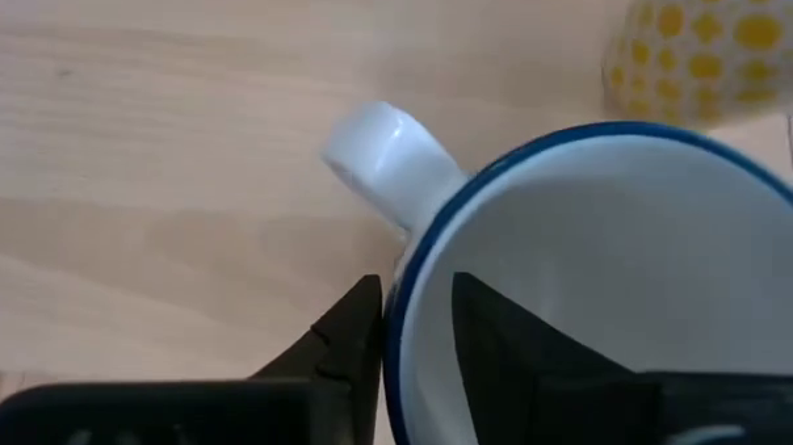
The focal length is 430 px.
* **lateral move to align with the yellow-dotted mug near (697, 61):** Right 10.5 centimeters
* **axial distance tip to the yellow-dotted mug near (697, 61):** 6.9 centimeters
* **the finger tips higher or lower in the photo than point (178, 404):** Higher
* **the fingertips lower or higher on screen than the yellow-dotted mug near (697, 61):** Lower
